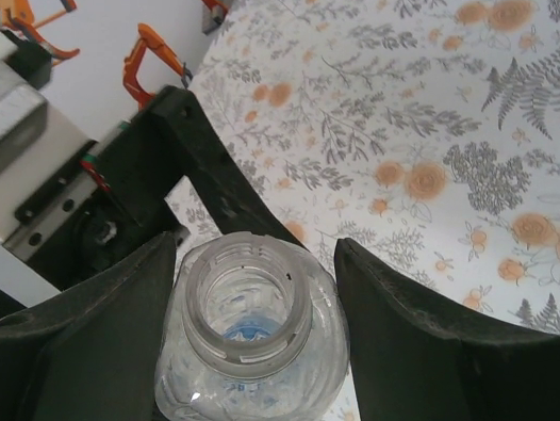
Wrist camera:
Prompt: What distance separates point x=334, y=332 from the camera (cm)?
Response: approximately 12.7 centimetres

Prompt: What's the z-distance of point x=127, y=30 from the camera (cm)?
Response: approximately 70.3 centimetres

Prompt: Depth check: which is nearer the camera, point x=537, y=12 or point x=279, y=21?
Response: point x=537, y=12

Prompt: Say which is more distant from the camera: point x=310, y=161 or point x=521, y=49.
Response: point x=310, y=161

